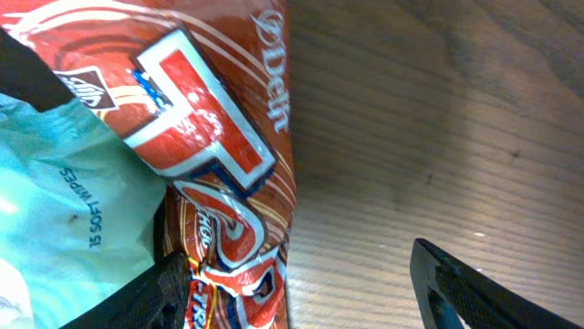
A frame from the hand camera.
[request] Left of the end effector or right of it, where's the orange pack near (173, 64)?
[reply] Going by the photo, left.
